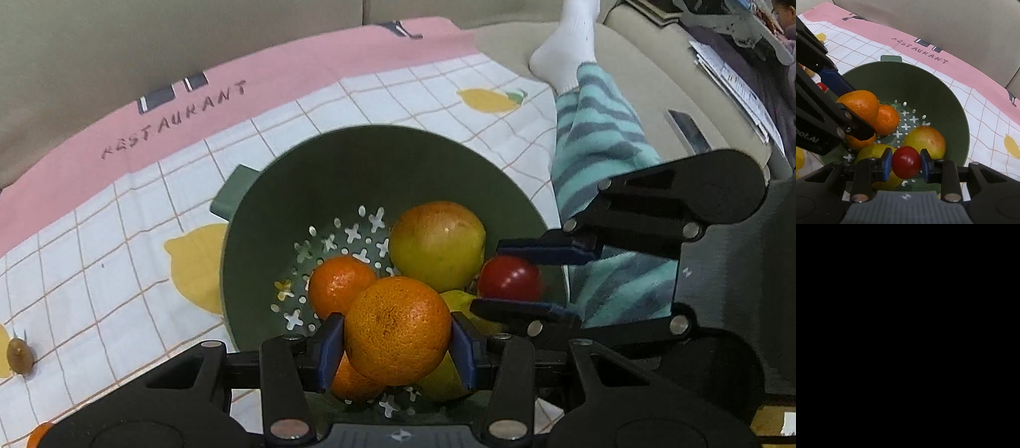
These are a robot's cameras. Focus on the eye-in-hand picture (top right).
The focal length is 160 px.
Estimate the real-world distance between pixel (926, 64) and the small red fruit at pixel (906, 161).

29.6 cm

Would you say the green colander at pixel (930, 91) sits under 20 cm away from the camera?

no

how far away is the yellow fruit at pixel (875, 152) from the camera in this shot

18.5 cm

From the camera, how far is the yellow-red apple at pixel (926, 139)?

20.3 cm

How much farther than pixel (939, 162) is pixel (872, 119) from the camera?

4.2 cm

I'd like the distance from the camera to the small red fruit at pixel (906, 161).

13.1 cm

